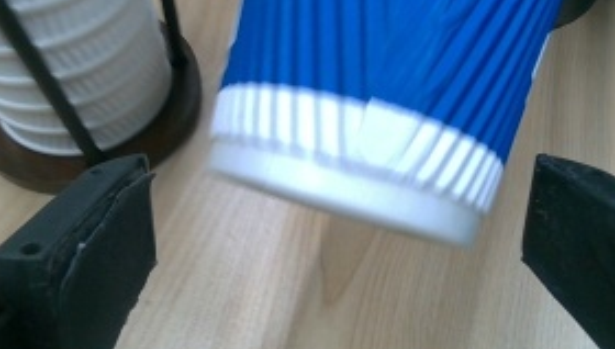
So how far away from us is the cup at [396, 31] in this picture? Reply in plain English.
Estimated at 7 cm.
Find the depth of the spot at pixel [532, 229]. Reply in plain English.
10 cm.
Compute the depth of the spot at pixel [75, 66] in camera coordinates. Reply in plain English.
16 cm from the camera.
